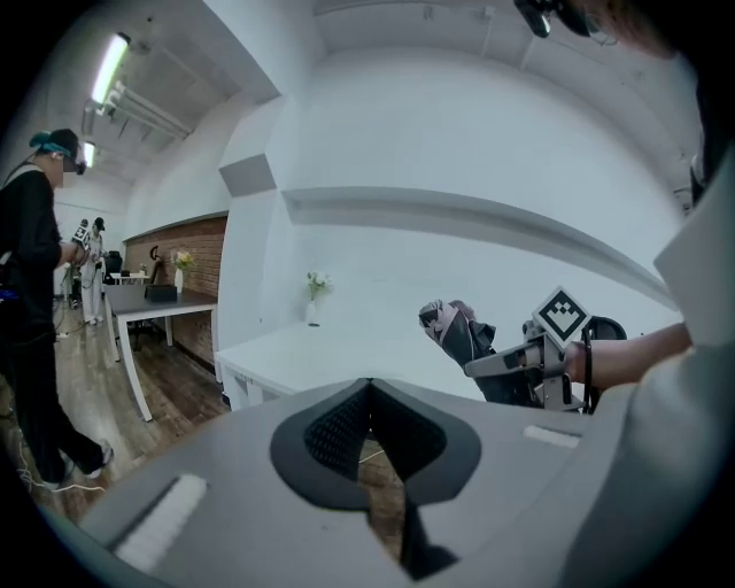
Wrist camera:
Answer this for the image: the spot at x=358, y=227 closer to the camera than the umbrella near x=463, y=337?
No.

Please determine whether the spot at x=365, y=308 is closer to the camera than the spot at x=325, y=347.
No.

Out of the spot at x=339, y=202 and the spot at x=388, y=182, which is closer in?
The spot at x=388, y=182.

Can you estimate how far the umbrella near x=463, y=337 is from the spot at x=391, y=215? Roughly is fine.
~803 mm.

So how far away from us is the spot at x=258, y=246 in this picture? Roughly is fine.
~831 mm.

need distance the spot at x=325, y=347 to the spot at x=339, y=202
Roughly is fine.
~796 mm.

